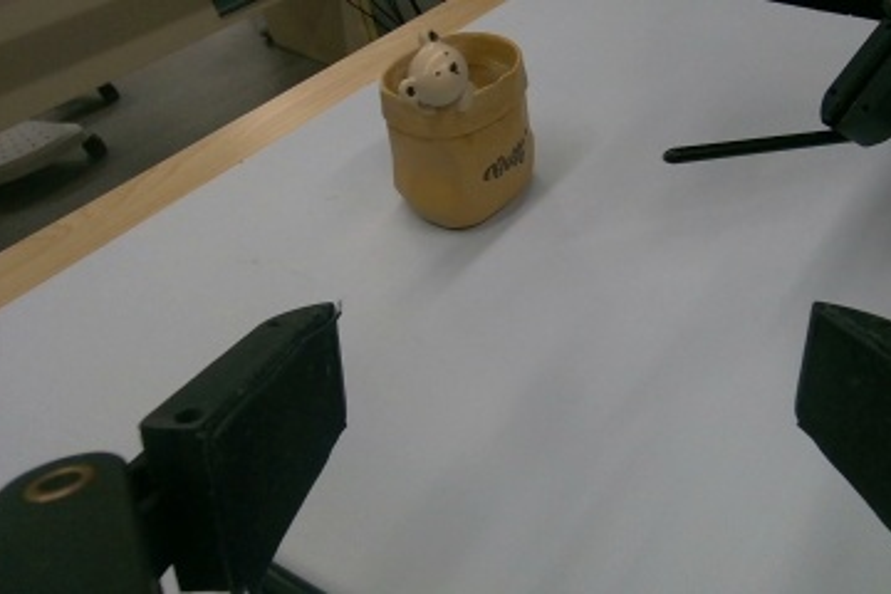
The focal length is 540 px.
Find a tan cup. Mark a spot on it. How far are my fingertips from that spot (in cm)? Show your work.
Where the fingertips would meet: pixel (561, 332), depth ≈ 11.4 cm
Tan cup: pixel (456, 129), depth ≈ 26.2 cm
Forward = object depth - fingertip depth = 26.2 - 11.4 = 14.8 cm
Right of the fingertips ≈ -3.9 cm
Down from the fingertips ≈ -8.9 cm
Distance = sqrt(forward^2 + right^2 + down^2) = sqrt(14.8^2 + (-3.9)^2 + (-8.9)^2) = 17.7 cm
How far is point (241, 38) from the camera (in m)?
1.99
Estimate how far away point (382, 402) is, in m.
0.24
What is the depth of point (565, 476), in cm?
21.3
